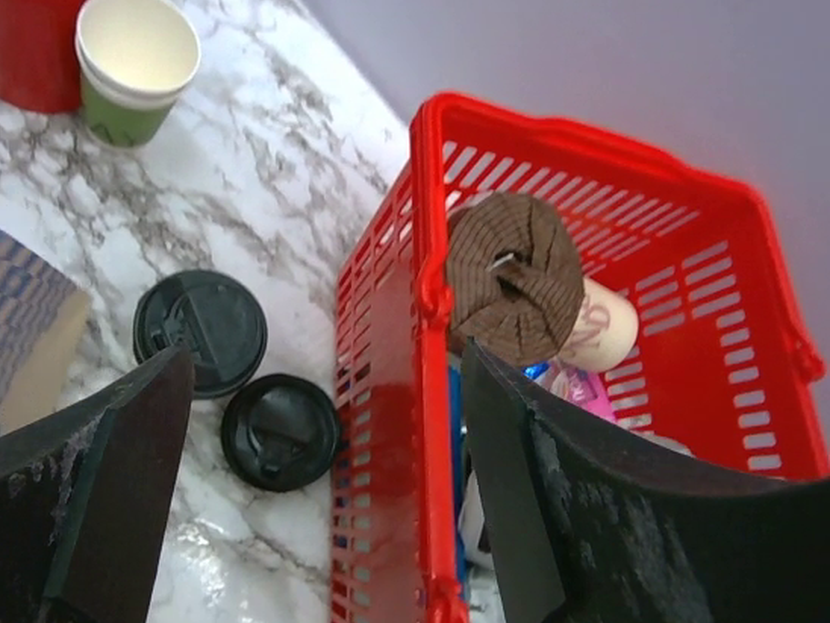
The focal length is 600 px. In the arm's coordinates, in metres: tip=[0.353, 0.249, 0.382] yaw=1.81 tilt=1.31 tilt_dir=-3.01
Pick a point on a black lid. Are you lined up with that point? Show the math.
Black lid: pixel (205, 313)
Spot straight below the gripper: (160, 486)
Error right in the image ≈ 0.004 m
Error up in the image ≈ 0.101 m
Image right, in the arm's axes = (cos(yaw), sin(yaw)) = (cos(1.81), sin(1.81)) = (-0.237, 0.972)
Image up, in the arm's axes = (-sin(yaw), cos(yaw)) = (-0.972, -0.237)
Move = error right × image right + error up × image up = 0.004 × (-0.237, 0.972) + 0.101 × (-0.972, -0.237) = (-0.099, -0.020) m
Target = tip + move = (0.353, 0.249) + (-0.099, -0.020) = (0.254, 0.229) m
Length of the move = √((-0.099)² + (-0.020)²) = 0.101 m
Lined up (within 0.02 m)? 0.101 ≥ 0.02, so no
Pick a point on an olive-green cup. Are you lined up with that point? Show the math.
Olive-green cup: pixel (138, 47)
Spot straight below the gripper: (160, 486)
Error right in the image ≈ -0.066 m
Error up in the image ≈ 0.298 m
Image right, in the arm's axes = (cos(yaw), sin(yaw)) = (cos(1.81), sin(1.81)) = (-0.237, 0.972)
Image up, in the arm's axes = (-sin(yaw), cos(yaw)) = (-0.972, -0.237)
Move = error right × image right + error up × image up = -0.066 × (-0.237, 0.972) + 0.298 × (-0.972, -0.237) = (-0.274, -0.135) m
Target = tip + move = (0.353, 0.249) + (-0.274, -0.135) = (0.079, 0.114) m
Length of the move = √((-0.274)² + (-0.135)²) = 0.305 m
Lined up (within 0.02 m)? 0.305 ≥ 0.02, so no
